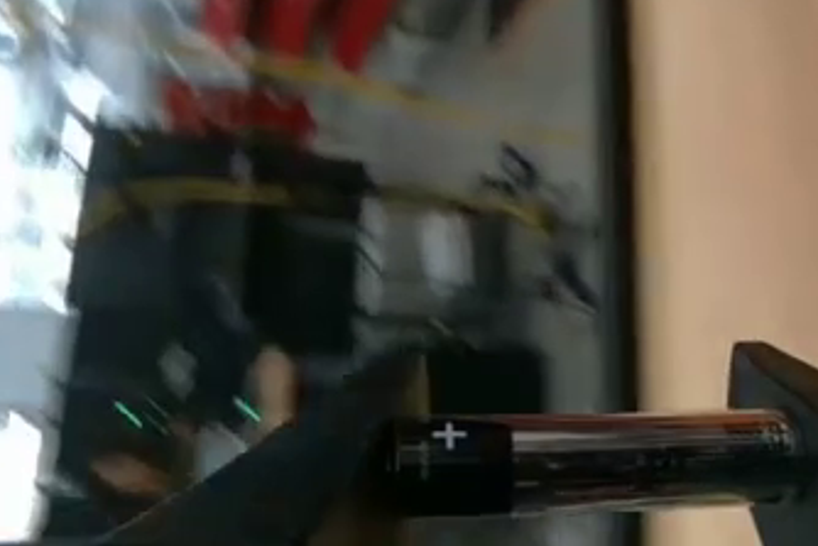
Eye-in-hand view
Input: Could you estimate how far the plus at [446, 434] is from the fingertips of the gripper?
Output: 1.3 inches
